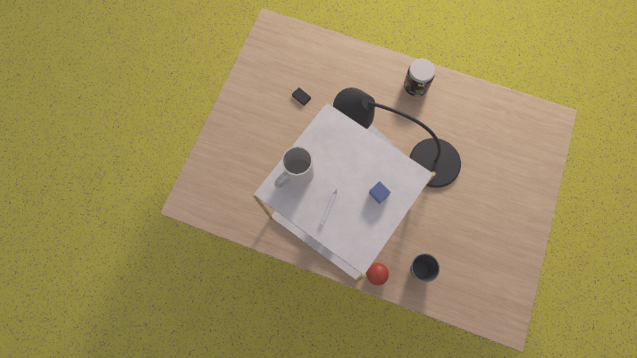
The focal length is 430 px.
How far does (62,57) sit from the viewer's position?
232.1 centimetres

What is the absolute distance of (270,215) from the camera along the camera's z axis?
1249mm

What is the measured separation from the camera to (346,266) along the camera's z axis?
1238 mm

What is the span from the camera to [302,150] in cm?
94.9

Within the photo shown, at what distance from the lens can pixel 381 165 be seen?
1.02 m

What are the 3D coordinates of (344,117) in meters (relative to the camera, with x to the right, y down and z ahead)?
(0.064, -0.150, 1.052)

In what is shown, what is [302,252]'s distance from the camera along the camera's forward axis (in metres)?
1.27

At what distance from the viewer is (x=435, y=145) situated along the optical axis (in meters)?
1.32

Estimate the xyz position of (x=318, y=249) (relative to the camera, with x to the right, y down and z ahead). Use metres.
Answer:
(0.001, 0.202, 1.253)

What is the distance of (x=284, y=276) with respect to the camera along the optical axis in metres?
1.99

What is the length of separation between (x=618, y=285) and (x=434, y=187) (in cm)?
127.1

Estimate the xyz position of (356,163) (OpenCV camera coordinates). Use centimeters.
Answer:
(9.1, -3.6, 101.9)

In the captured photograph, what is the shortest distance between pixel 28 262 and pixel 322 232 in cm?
171.9

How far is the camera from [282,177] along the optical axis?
93.2 cm

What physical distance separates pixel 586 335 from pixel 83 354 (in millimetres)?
2179

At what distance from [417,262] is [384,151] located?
0.40 m

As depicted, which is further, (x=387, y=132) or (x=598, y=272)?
(x=598, y=272)

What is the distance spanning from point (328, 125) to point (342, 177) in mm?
134

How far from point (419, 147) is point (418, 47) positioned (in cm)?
114.6
